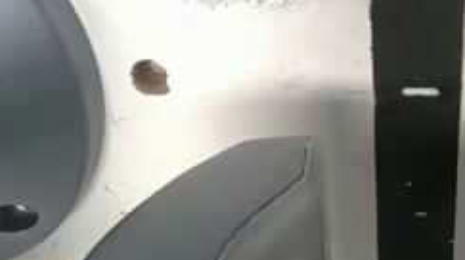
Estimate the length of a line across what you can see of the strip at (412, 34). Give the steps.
Physical span ≈ 2.0 cm
Opposite edges: (372, 34), (464, 34)
Apparent span = 464 - 372 = 92 px
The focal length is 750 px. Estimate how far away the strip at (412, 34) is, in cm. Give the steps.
Depth = focal length * physical span / apparent span = 750 * 2.0 / 92 = 16.3 cm
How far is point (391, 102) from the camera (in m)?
0.17
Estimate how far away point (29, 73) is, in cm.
16.2
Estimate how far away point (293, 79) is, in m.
0.17
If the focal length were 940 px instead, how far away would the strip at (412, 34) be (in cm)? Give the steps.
Depth = focal length * physical span / apparent span = 940 * 2.0 / 92 = 20.4 cm
